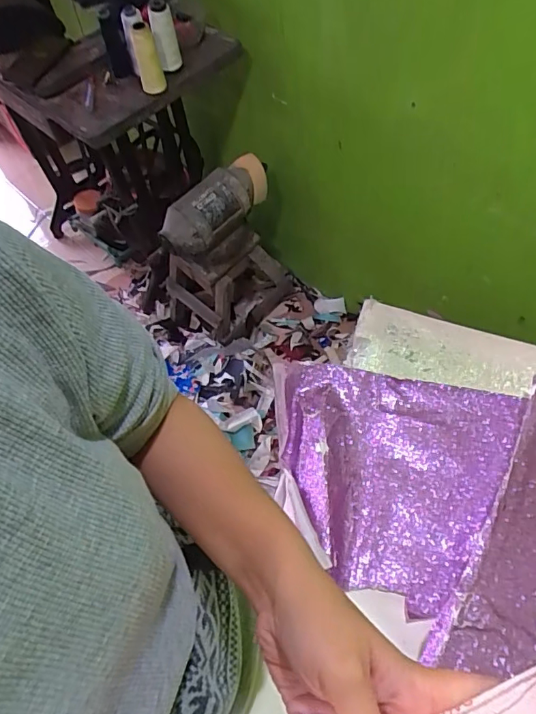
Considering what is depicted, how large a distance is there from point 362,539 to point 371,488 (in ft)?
0.186

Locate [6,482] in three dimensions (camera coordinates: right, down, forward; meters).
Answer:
(-0.111, 0.053, 0.210)

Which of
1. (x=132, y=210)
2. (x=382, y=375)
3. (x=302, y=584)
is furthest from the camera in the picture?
(x=132, y=210)

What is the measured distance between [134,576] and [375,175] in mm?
1189

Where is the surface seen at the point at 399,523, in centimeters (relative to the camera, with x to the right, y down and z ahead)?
(13.9, 17.6, 52.2)

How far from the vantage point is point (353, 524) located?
52.3 centimetres

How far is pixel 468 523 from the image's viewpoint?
51.4 centimetres

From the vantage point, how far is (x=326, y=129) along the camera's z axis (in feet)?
3.925

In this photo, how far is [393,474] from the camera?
0.551 metres

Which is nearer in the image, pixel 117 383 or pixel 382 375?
pixel 117 383

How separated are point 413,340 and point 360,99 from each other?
66.6 cm

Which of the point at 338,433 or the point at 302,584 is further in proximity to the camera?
the point at 338,433

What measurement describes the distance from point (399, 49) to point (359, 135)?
0.327 m

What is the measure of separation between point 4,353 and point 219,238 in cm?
107.8

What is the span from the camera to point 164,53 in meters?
0.980

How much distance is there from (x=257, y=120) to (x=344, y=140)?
0.264m

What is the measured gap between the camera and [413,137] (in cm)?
105.1

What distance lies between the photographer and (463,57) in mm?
795

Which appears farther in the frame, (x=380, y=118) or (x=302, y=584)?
(x=380, y=118)

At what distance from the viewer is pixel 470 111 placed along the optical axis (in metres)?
0.938

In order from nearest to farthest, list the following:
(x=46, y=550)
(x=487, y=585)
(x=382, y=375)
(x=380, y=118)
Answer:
(x=46, y=550) < (x=487, y=585) < (x=382, y=375) < (x=380, y=118)

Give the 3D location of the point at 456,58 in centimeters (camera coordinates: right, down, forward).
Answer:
(30.7, -48.6, 80.6)

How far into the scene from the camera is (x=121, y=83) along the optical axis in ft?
3.257
